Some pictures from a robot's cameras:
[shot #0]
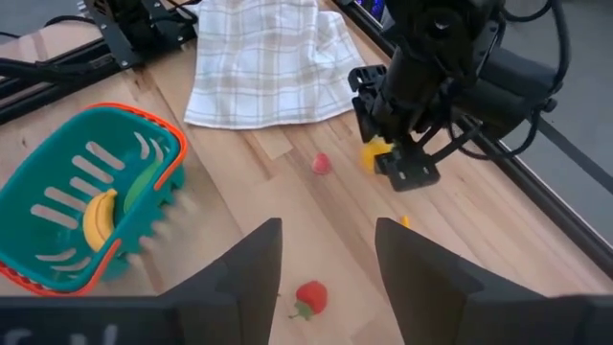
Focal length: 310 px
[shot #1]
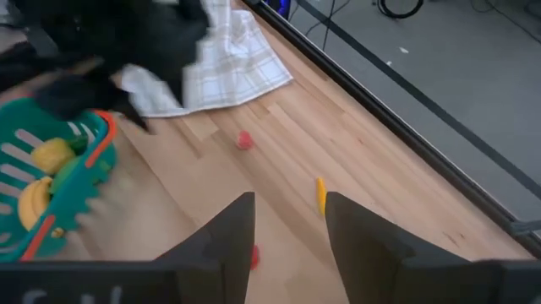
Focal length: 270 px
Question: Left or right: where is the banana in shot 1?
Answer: left

